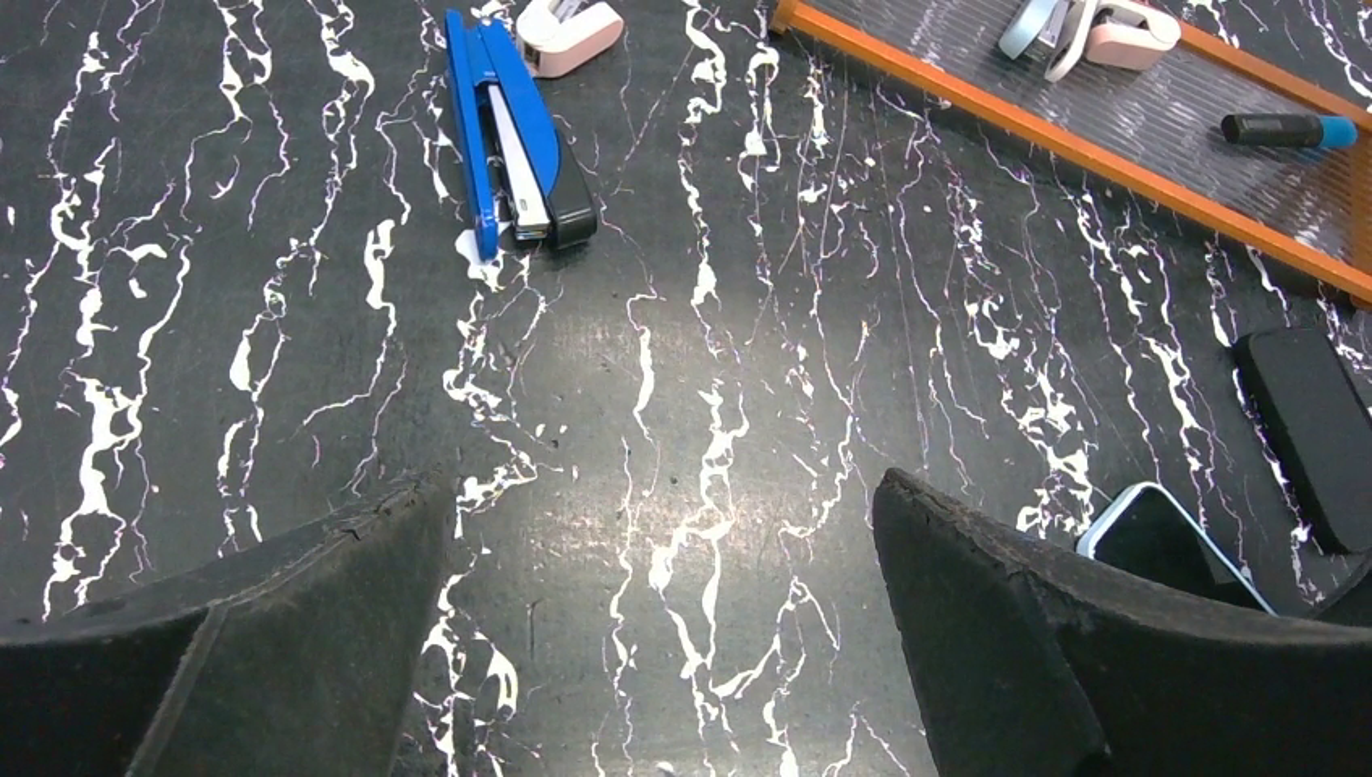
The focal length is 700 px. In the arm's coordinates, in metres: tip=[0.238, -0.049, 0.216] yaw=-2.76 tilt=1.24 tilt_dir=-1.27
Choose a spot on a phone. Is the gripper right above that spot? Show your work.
Phone: pixel (1146, 538)
Spot straight below the gripper: (572, 574)
Offset right in the image ≈ 0.328 m
Offset up in the image ≈ 0.026 m
Image right, in the arm's axes = (cos(yaw), sin(yaw)) = (cos(-2.76), sin(-2.76)) = (-0.928, -0.372)
Image up, in the arm's axes = (-sin(yaw), cos(yaw)) = (0.372, -0.928)
Move = offset right × image right + offset up × image up = 0.328 × (-0.928, -0.372) + 0.026 × (0.372, -0.928) = (-0.295, -0.146) m
Goal = tip + move = (0.238, -0.049) + (-0.295, -0.146) = (-0.057, -0.195) m
Length of the move = √((-0.295)² + (-0.146)²) = 0.329 m
Lined up (within 0.02 m)? 0.329 ≥ 0.02, so no
